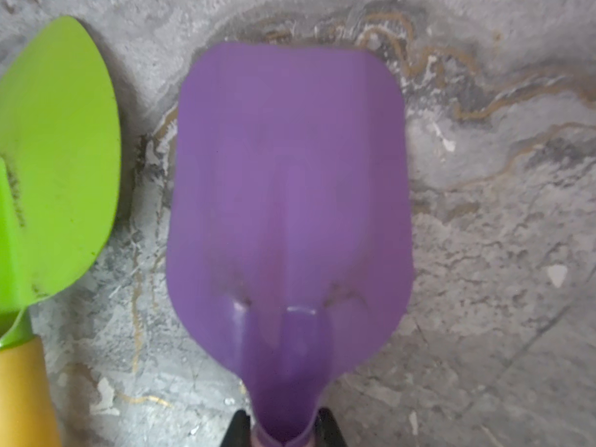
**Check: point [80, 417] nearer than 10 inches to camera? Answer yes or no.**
yes

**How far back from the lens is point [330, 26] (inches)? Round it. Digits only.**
4

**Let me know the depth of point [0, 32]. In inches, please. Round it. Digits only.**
5

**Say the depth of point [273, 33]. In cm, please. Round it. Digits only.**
12

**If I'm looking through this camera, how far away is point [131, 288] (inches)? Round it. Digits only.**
5

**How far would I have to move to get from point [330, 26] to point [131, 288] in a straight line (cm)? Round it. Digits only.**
11

